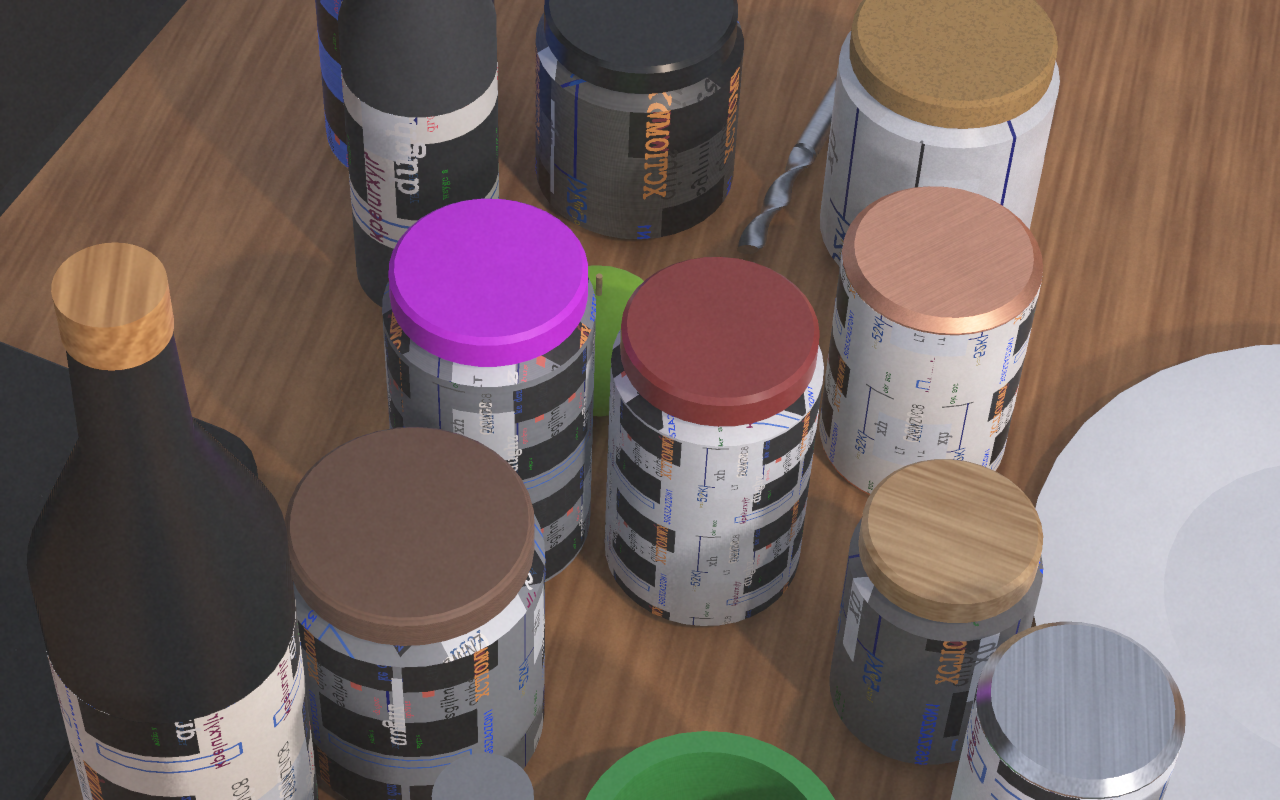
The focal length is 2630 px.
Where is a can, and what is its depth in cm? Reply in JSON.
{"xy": [927, 333], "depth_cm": 94.7}
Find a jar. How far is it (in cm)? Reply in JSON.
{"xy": [637, 112], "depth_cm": 105.2}
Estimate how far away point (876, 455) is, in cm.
100.8
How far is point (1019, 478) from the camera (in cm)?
104.0
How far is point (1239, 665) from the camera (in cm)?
98.1
